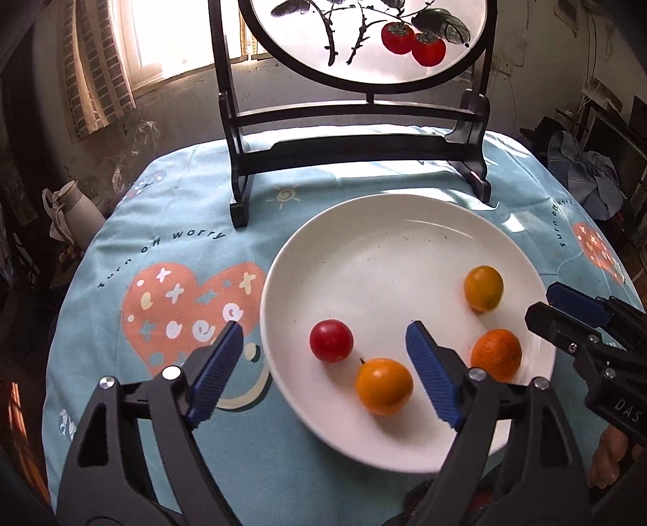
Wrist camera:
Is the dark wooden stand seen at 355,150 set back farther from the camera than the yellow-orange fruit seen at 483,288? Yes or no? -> Yes.
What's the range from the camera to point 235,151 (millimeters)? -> The depth at point 235,151 is 263 mm.
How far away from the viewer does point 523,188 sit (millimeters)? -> Point 523,188 lies at roughly 317 mm from the camera.
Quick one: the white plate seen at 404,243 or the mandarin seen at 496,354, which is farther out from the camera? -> Of the mandarin seen at 496,354 and the white plate seen at 404,243, the one with the larger depth is the white plate.
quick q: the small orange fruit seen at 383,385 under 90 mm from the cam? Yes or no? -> No.
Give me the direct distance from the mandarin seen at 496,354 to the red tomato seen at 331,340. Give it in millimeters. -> The straight-line distance between the mandarin seen at 496,354 and the red tomato seen at 331,340 is 117 mm.
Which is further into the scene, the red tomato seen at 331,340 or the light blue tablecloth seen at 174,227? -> Between the red tomato seen at 331,340 and the light blue tablecloth seen at 174,227, the more distant from the lens is the light blue tablecloth.
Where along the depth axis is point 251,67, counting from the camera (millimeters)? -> The camera's distance to point 251,67 comes out to 650 mm.
